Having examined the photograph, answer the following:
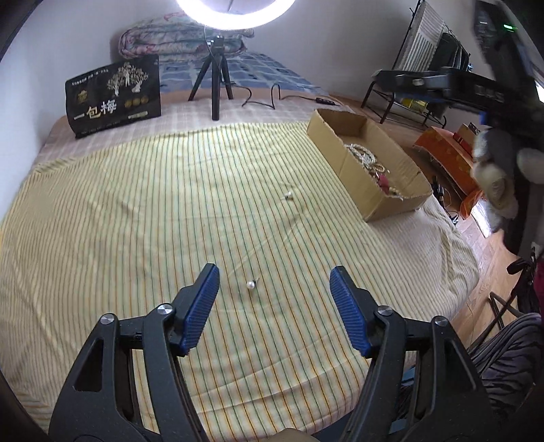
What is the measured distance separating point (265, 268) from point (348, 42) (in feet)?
7.055

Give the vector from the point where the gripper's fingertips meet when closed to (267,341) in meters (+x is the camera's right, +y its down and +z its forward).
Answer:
(-0.005, 0.089, 0.047)

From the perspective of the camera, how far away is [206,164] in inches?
12.31

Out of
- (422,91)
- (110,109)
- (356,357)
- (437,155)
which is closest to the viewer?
(422,91)

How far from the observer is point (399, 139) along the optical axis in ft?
4.935

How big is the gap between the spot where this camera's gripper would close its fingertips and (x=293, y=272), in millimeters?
108

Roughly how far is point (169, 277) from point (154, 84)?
40.6 cm

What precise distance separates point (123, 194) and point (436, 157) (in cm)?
191.1

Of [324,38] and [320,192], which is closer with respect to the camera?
[320,192]

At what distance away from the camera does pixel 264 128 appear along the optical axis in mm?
409

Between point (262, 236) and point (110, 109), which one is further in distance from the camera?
point (110, 109)

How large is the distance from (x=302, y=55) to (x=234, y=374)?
6.619 feet

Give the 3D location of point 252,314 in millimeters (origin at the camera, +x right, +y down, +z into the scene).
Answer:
(-20, 100, 194)

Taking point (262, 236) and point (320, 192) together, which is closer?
point (262, 236)

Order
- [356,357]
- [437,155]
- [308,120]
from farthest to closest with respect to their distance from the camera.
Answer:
1. [437,155]
2. [308,120]
3. [356,357]

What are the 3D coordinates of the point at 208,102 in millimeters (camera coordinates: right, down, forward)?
(-164, -289, 465)

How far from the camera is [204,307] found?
89mm

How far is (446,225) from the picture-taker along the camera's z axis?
35.7cm

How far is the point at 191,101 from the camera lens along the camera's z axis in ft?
1.501

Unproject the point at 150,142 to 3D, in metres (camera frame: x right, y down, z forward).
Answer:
(-0.224, -0.132, 0.320)

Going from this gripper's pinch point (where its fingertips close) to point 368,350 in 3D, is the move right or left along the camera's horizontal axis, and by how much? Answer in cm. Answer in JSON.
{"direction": "right", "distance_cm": 3.6}

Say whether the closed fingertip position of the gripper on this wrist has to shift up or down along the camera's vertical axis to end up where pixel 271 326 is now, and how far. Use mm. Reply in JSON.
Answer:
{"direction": "down", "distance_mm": 77}

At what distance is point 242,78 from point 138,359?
905 mm

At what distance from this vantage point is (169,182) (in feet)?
0.902

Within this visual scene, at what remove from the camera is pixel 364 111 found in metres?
1.730

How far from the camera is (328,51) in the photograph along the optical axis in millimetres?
1434

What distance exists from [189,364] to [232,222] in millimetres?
172
